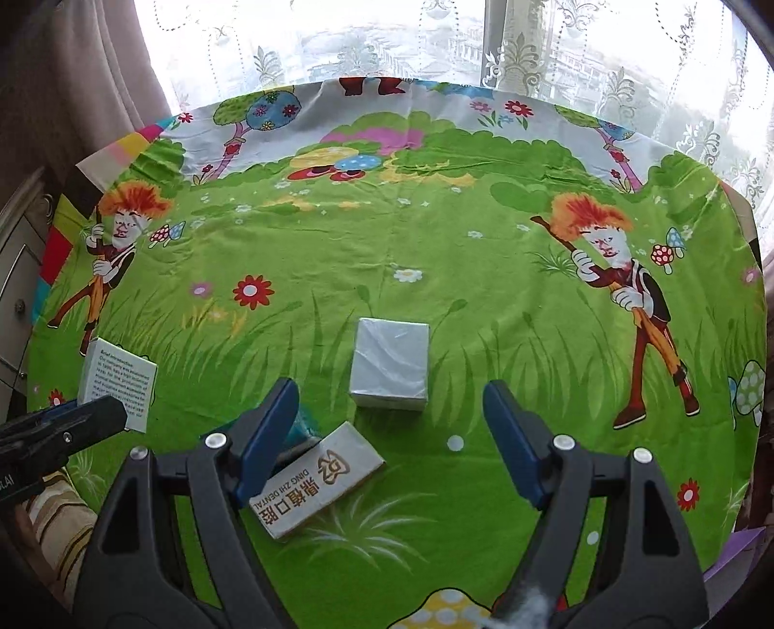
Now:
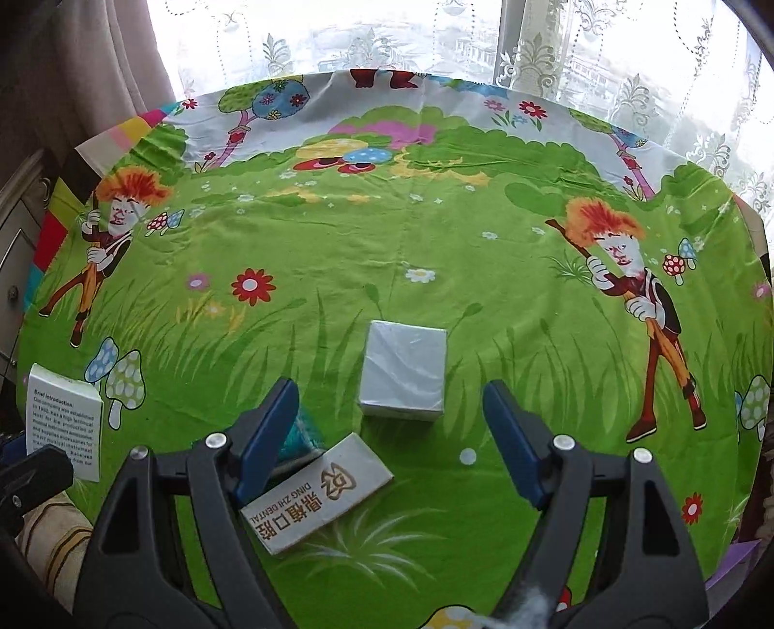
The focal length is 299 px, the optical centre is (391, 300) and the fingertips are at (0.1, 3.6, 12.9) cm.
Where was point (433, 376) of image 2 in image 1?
[417, 367]
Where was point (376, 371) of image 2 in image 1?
[365, 364]
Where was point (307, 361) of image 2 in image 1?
[304, 358]
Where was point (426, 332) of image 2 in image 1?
[410, 326]
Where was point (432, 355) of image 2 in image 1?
[416, 348]
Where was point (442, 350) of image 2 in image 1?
[425, 342]
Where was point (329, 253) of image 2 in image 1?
[322, 258]
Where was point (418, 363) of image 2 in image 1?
[403, 356]
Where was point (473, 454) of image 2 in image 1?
[460, 441]
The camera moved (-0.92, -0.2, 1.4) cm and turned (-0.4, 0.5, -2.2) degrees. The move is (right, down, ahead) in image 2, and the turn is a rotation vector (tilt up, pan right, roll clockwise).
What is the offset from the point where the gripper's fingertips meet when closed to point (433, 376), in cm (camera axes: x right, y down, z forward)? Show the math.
Same point in image 1: (417, 367)
Lens distortion: small
Without the rotation = (417, 367) rotated by (0.4, -0.5, 2.2) degrees = (412, 366)
Disparity in x = 412 - 433 = -21 px
Pixels from centre = 412 - 391 = 21 px
Depth = (focal length * move right - pixels from centre * move ahead) / disparity = (299 * (-0.92) - 21 * 1.4) / (-21) = (-275.08 - 29.4) / (-21) = -304.48 / (-21) = 14.5 cm
Right of the camera = (x - centre x) * depth / focal length = (433 - 391) * 14.5 / 299 = 2.0 cm
Down from the camera = (y - centre y) * depth / focal length = (376 - 300) * 14.5 / 299 = 3.7 cm
Offset = (right, down, depth) - fingertips = (2.0, 3.7, 14.5) - (0.1, 3.6, 12.9) = (1.9, 0.1, 1.6) cm
Would closing now pinch that exact spot? maybe
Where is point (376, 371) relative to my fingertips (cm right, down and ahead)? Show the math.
Same point in image 1: (365, 364)
Lens distortion: small
Without the rotation = (365, 364) rotated by (0.4, -0.5, 2.2) degrees = (360, 361)
Disparity in x = 360 - 376 = -16 px
Pixels from centre = 360 - 391 = -31 px
Depth = (focal length * move right - pixels from centre * move ahead) / disparity = (299 * (-0.92) - (-31) * 1.4) / (-16) = (-275.08 - (-43.4)) / (-16) = -231.68 / (-16) = 14.5 cm
Right of the camera = (x - centre x) * depth / focal length = (376 - 391) * 14.5 / 299 = -0.7 cm
Down from the camera = (y - centre y) * depth / focal length = (371 - 300) * 14.5 / 299 = 3.4 cm
Offset = (right, down, depth) - fingertips = (-0.7, 3.4, 14.5) - (0.1, 3.6, 12.9) = (-0.8, -0.2, 1.6) cm
Would closing now pinch that exact spot? no
